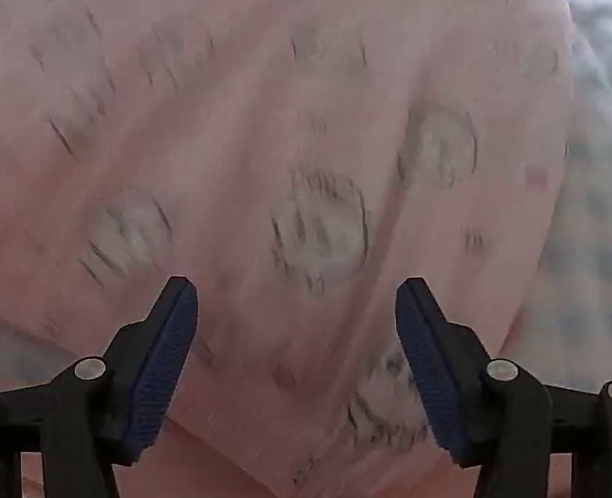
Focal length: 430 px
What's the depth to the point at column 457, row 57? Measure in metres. Roughly 0.190 metres.
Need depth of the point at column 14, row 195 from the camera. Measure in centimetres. The camera is 13.7 centimetres from the point at column 14, row 195.
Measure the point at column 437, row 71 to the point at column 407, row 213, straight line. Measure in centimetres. 8.3 centimetres
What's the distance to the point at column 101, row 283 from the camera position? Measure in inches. I'd estimate 5.2 inches.
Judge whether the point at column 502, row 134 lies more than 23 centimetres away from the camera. no
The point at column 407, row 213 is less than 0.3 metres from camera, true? yes
